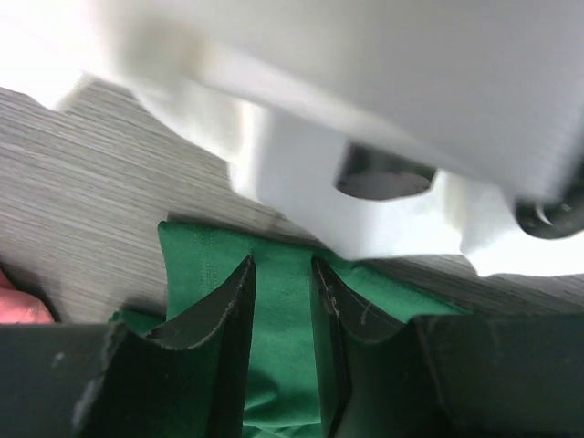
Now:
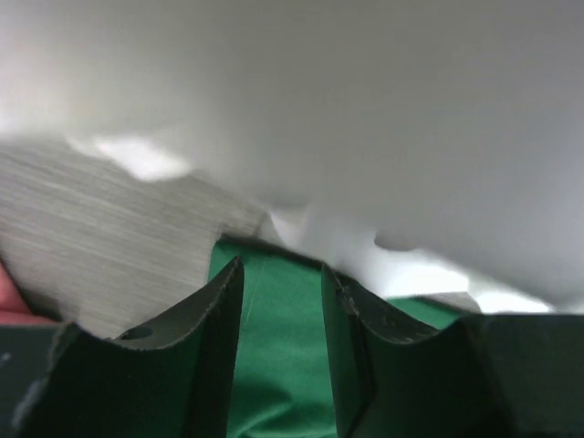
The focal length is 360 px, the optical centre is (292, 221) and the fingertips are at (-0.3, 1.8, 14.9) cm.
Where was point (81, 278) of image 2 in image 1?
[57, 250]
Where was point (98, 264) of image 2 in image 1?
[70, 233]
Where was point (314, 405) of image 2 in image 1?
[299, 395]
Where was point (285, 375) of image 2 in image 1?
[267, 363]
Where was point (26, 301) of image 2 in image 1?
[8, 276]
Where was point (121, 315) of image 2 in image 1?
[101, 290]
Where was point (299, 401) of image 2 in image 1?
[285, 391]
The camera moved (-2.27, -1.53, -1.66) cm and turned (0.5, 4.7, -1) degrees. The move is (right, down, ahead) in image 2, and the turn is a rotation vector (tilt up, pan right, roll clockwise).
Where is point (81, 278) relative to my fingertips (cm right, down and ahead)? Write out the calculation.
In image 1: (57, 250)
Lens distortion: small
With the camera's turn undone = (57, 250) rotated by (-0.5, -4.7, 1) degrees = (12, 250)
Shift in x = 12 − 81 = -69 px
Pixels from centre = 12 − 292 = -280 px
Depth = (focal length × move right − pixels from centre × move ahead) / shift = (360 × (-2.27) − (-280) × (-1.66)) / (-69) = (-817.2 − 464.8) / (-69) = -1282 / (-69) = 18.6 cm
Right of the camera ≈ -11.1 cm
Down from the camera ≈ 3.0 cm
From the fingertips = (right, down, depth) − fingertips = (-11.1, 3.0, 18.6) − (-0.3, 1.8, 14.9) = (-10.8, 1.2, 3.7) cm
If I closed now, would that point be between the fingertips? no
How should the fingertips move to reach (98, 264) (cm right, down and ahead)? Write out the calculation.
In image 1: (70, 233)
Lens distortion: small
With the camera's turn undone = (70, 233) rotated by (-0.5, -4.7, 1) degrees = (27, 233)
Shift in x = 27 − 98 = -71 px
Pixels from centre = 27 − 292 = -265 px
Depth = (focal length × move right − pixels from centre × move ahead) / shift = (360 × (-2.27) − (-265) × (-1.66)) / (-71) = (-817.2 − 439.9) / (-71) = -1257.1 / (-71) = 17.7 cm
Right of the camera ≈ -9.7 cm
Down from the camera ≈ 2.1 cm
From the fingertips = (right, down, depth) − fingertips = (-9.7, 2.1, 17.7) − (-0.3, 1.8, 14.9) = (-9.4, 0.3, 2.8) cm
If I closed now, would that point be between the fingertips? no
